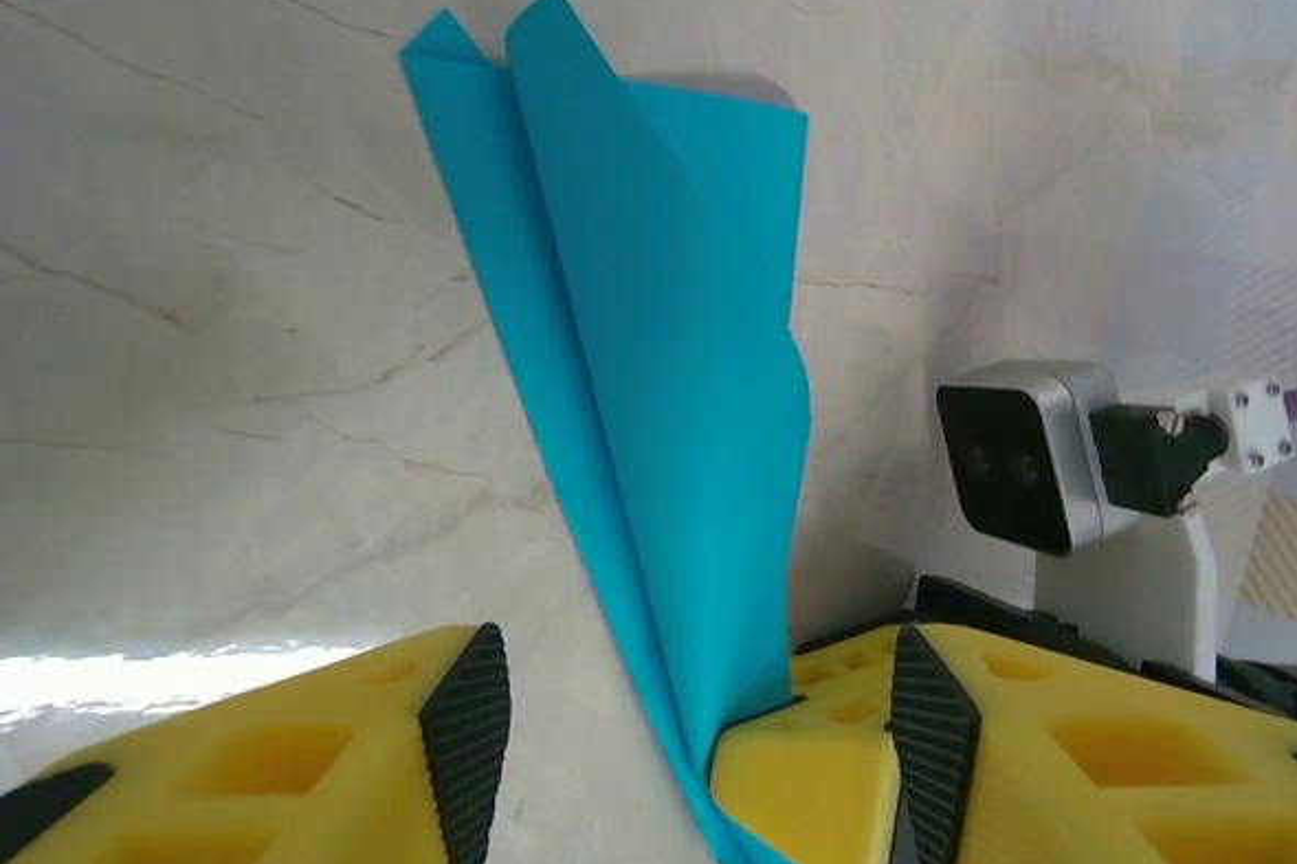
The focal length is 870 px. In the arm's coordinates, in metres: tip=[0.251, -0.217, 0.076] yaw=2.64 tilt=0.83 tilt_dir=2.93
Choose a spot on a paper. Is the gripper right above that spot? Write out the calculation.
Paper: at (660, 385)
Going straight down, the gripper lands at: (416, 510)
Error right in the picture ≈ 0.041 m
Error up in the picture ≈ 0.013 m
Picture right, in the arm's axes = (cos(yaw), sin(yaw)) = (cos(2.64), sin(2.64)) = (-0.877, 0.481)
Picture up, in the arm's axes = (-sin(yaw), cos(yaw)) = (-0.481, -0.877)
Move = error right · picture right + error up · picture up = 0.041 · (-0.877, 0.481) + 0.013 · (-0.481, -0.877) = (-0.042, 0.008) m
New position = tip + move = (0.251, -0.217) + (-0.042, 0.008) = (0.209, -0.209) m
Distance to move = √((-0.042)² + 0.008²) = 0.043 m
Lined up (within 0.02 m)? 0.043 ≥ 0.02, so no
